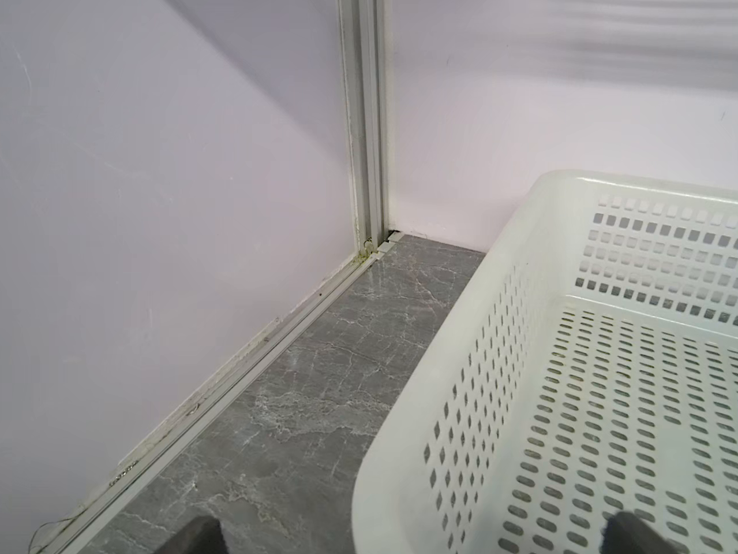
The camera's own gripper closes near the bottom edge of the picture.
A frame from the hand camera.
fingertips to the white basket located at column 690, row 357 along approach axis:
19.7 centimeters
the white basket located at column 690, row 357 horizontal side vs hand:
Right
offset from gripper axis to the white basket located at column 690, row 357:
Right: 22.7 centimeters and down: 7.6 centimeters
